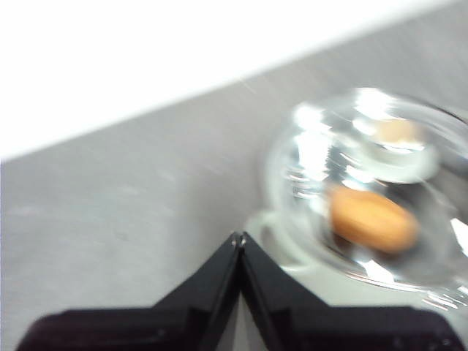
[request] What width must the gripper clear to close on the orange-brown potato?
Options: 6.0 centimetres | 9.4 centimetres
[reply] 6.0 centimetres
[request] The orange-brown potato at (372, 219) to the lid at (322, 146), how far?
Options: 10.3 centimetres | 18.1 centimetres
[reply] 10.3 centimetres
